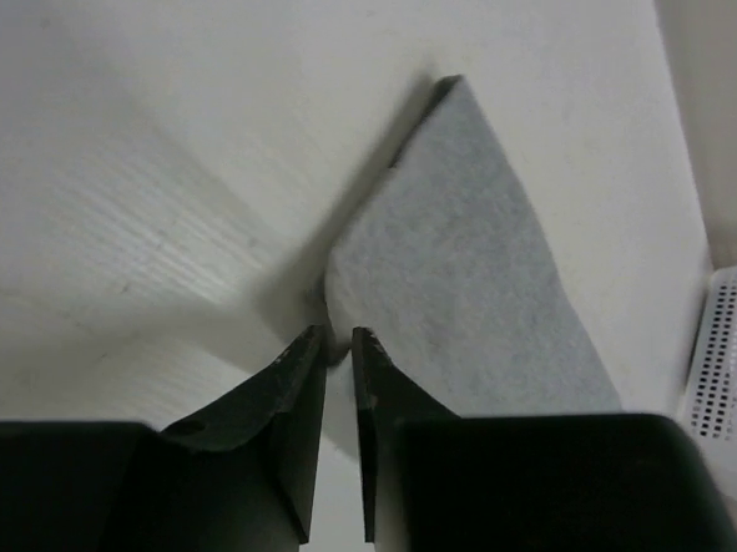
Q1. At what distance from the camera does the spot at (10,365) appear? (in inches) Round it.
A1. 5 inches

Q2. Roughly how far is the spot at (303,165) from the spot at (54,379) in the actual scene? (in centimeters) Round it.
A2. 11 centimeters

